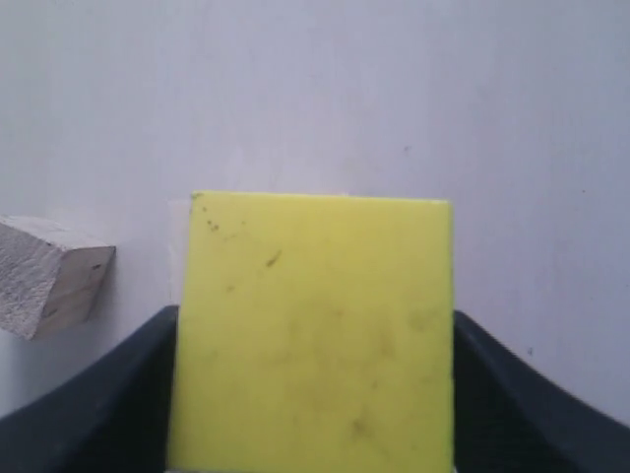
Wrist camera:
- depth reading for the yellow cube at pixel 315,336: 10.4 centimeters
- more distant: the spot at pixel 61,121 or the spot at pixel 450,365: the spot at pixel 61,121
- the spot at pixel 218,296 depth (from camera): 10.6 centimeters
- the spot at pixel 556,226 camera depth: 27.0 centimeters
